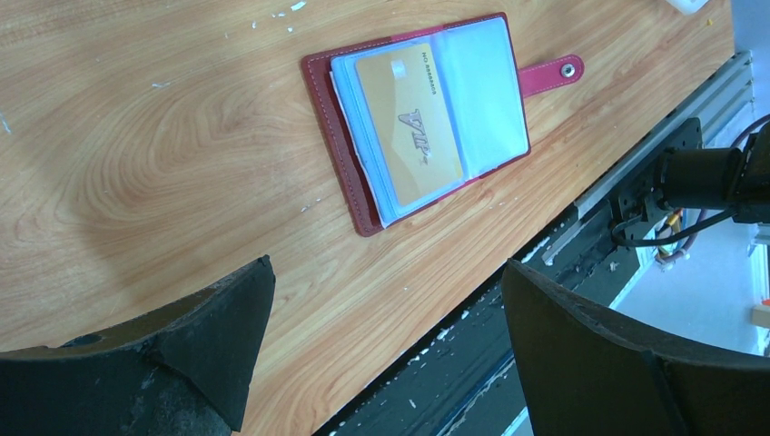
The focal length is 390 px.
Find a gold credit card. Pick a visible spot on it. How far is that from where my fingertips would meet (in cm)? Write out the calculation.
Where the fingertips would meet: at (388, 268), depth ≈ 14.9 cm
Gold credit card: at (397, 73), depth ≈ 22.4 cm
Forward = object depth − fingertip depth = 22.4 − 14.9 = 7.5 cm
Right of the fingertips ≈ 0.4 cm
Down from the fingertips ≈ -10.3 cm
Distance = √(forward² + right² + down²) = √(7.5² + 0.4² + (-10.3)²) = 12.7 cm
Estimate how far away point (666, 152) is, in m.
0.415
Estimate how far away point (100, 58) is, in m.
0.158
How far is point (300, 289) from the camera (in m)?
0.215
